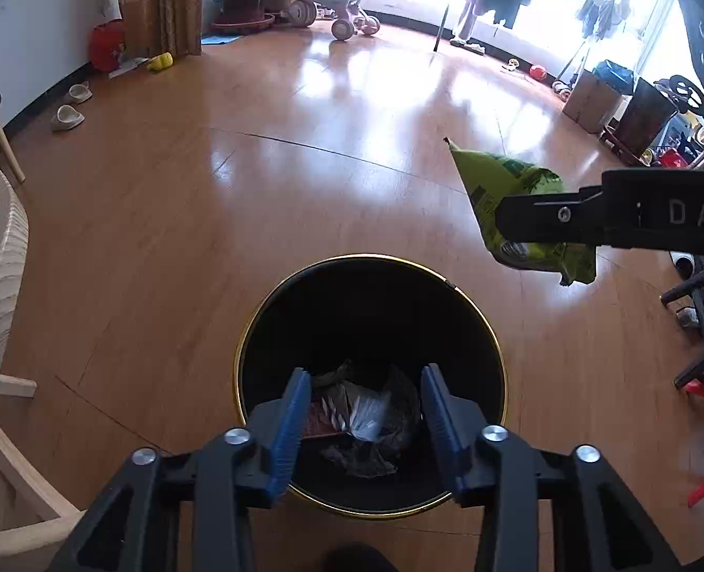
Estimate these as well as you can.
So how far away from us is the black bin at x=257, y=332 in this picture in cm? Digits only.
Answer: 27.5
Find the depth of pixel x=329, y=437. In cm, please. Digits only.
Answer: 41.3
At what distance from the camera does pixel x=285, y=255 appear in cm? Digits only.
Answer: 62.8
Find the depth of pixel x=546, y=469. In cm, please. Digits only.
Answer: 6.5
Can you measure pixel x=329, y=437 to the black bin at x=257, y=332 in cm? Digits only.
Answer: 22.5
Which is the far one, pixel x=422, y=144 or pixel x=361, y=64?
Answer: pixel x=361, y=64
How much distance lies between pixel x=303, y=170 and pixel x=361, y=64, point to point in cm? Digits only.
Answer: 98.6
